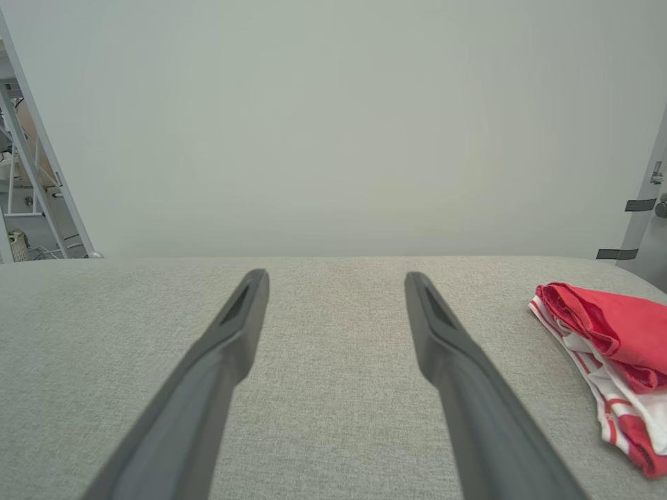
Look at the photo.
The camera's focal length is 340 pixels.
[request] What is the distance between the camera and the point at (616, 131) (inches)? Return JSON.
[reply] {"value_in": 21.5}
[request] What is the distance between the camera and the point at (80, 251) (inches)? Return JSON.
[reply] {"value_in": 63.0}
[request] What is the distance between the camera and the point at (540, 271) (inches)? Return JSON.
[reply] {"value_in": 17.7}
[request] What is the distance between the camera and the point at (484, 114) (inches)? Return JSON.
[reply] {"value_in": 22.5}
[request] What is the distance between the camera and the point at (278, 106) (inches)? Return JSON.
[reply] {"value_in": 24.8}
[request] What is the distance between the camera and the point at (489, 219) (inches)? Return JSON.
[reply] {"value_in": 25.5}
